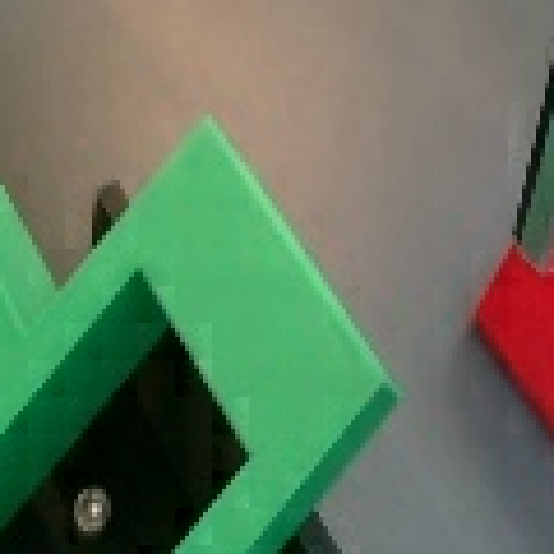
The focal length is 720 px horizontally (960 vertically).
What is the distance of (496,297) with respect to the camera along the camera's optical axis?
0.267 m

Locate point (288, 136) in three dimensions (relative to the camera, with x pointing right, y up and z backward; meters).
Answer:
(0.005, 0.045, -0.306)

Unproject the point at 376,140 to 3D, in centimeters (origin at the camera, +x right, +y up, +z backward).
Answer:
(4.5, 4.6, -32.0)

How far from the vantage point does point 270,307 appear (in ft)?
0.495

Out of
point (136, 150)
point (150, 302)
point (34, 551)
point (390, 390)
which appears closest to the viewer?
point (390, 390)

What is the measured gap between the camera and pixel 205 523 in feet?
0.486

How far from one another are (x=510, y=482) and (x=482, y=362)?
0.037m

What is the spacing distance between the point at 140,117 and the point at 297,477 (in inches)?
6.85

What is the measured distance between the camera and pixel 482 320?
27.5 cm

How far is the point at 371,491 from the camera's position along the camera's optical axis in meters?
0.239

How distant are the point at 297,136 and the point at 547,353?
122 millimetres

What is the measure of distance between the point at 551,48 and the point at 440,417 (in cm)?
21.7

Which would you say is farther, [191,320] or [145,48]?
[145,48]

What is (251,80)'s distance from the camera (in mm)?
317

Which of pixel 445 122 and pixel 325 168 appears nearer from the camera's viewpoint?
pixel 325 168

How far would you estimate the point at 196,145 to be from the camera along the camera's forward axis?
0.162m

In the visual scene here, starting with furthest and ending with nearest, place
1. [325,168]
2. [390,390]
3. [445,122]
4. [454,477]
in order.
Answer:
1. [445,122]
2. [325,168]
3. [454,477]
4. [390,390]

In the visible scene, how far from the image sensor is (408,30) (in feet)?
1.201

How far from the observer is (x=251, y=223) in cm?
15.5

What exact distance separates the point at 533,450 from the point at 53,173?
0.191m

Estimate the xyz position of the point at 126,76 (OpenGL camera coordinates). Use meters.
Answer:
(-0.061, 0.062, -0.297)

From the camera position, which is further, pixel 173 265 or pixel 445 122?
pixel 445 122

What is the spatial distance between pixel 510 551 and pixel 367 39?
0.197 meters
